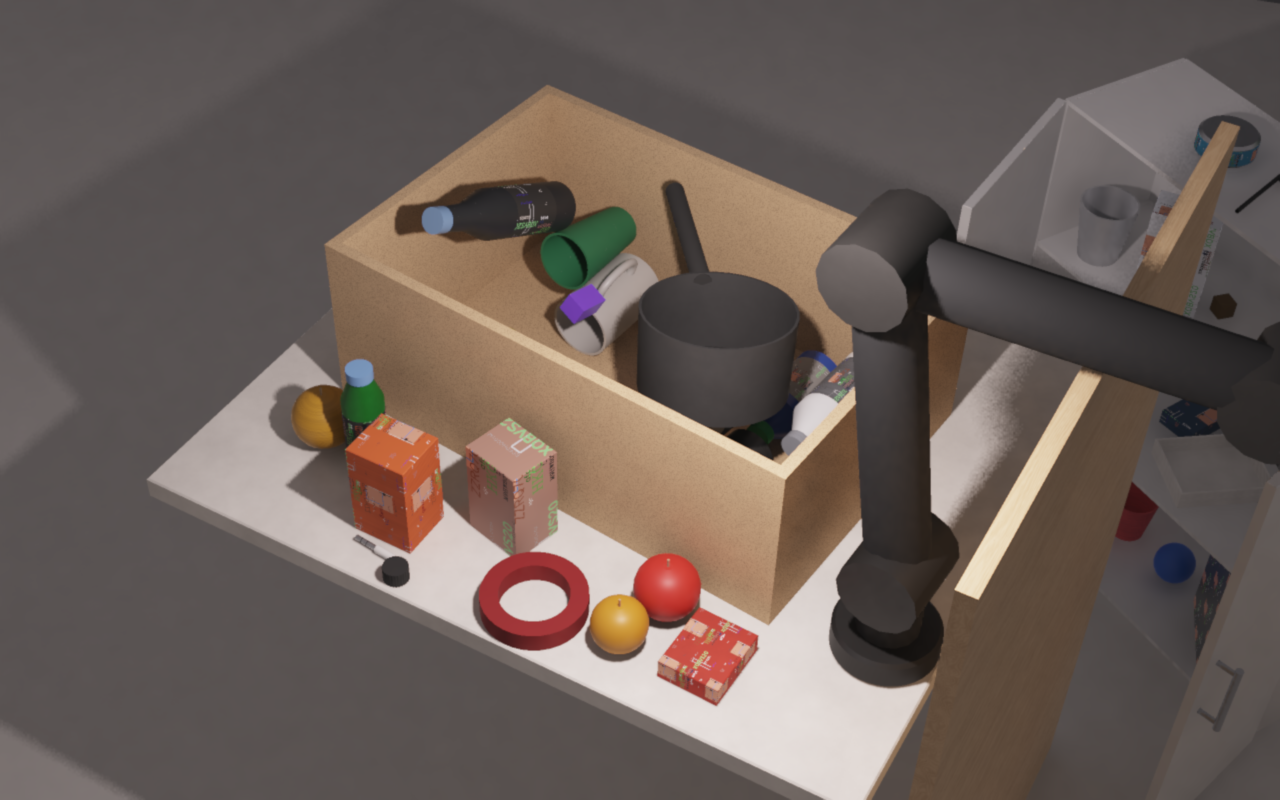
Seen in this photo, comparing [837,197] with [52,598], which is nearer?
[52,598]

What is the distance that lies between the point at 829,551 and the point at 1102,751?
0.969 meters

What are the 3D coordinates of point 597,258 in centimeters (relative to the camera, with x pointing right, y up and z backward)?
(-5.1, 16.9, -211.7)

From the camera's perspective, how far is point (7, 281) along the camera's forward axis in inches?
134.38

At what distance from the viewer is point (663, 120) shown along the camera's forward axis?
3.860 m

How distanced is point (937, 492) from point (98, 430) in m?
1.712

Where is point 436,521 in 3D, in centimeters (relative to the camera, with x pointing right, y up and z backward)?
(-22.3, -13.3, -194.1)

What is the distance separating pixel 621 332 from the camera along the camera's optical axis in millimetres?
2141

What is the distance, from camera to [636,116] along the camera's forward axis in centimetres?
386.9

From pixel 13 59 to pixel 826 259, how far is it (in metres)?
2.998

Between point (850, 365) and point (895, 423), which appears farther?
point (850, 365)

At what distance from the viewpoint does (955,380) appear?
2.047m

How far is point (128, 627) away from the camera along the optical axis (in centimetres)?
280.1

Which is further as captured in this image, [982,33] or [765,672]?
[982,33]

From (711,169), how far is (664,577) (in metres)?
0.530

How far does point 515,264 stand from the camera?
89.57 inches

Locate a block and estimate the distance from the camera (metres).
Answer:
(582, 303), 2.059 metres

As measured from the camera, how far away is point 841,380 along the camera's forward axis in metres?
1.960
